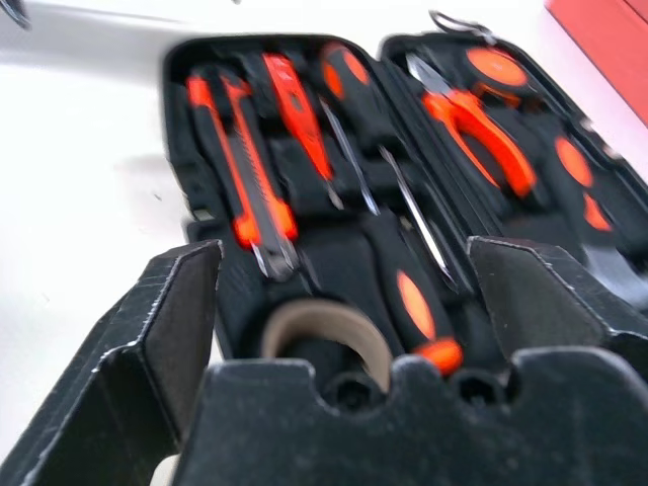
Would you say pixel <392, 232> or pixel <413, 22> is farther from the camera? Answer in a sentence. My answer is pixel <413, 22>.
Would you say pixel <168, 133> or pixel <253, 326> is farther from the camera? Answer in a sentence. My answer is pixel <168, 133>.
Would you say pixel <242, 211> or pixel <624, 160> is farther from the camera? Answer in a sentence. My answer is pixel <624, 160>.
